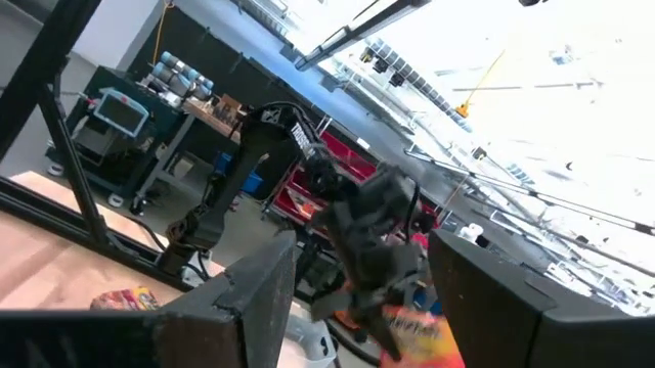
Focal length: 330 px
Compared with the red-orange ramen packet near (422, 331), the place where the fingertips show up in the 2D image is higher.
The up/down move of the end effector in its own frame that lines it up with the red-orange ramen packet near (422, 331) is 0.226 m down.
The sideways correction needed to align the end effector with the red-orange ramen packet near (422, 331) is 0.093 m to the right.
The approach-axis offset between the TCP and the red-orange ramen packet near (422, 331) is 0.192 m.
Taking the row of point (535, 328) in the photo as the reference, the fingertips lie above it.
